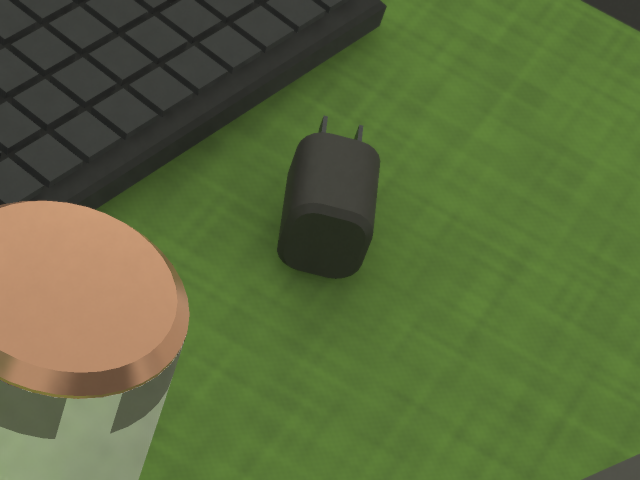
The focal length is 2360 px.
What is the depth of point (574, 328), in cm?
80.6
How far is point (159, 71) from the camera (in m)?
0.817
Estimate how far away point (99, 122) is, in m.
0.791
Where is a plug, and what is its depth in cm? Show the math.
Location: (329, 204)
Edge pixels: (320, 275), (339, 136)
Apparent span = √((339 − 320)² + (275 − 136)²) = 140 px
Physical span ≈ 4.7 cm
Distance from the camera = focal length × physical span ÷ apparent span = 2360 × 4.7 ÷ 140 = 79.2 cm
